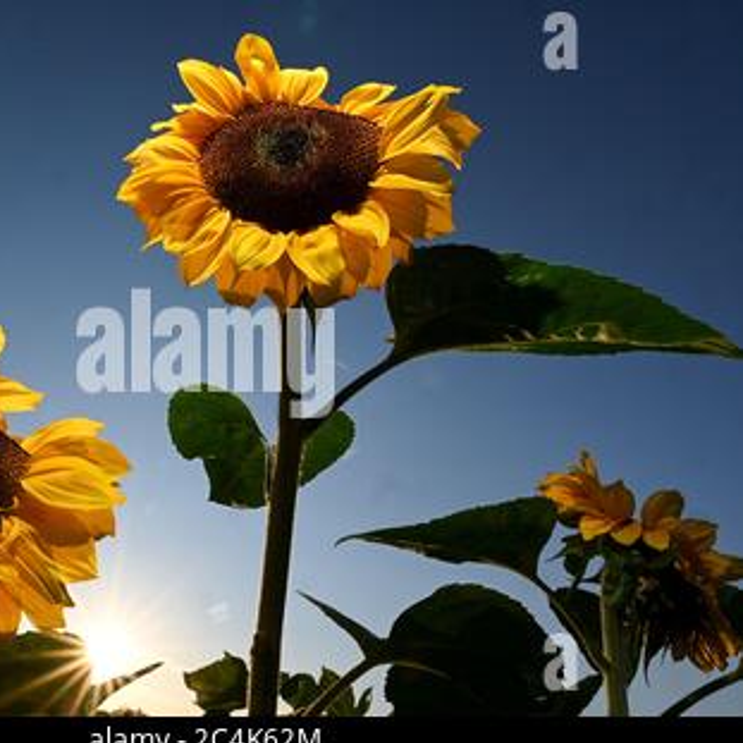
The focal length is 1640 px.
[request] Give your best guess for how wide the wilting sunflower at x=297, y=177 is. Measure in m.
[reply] around 0.148 meters
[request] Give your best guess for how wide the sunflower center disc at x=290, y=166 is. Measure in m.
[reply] around 0.102 meters
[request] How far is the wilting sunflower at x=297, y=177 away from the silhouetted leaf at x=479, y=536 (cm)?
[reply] around 25.1 centimeters
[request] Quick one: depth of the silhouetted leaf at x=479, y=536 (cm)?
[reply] around 101.2 centimeters
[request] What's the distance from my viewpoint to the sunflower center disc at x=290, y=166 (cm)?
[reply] around 95.2 centimeters
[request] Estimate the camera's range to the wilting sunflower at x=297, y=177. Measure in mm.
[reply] around 947 millimeters
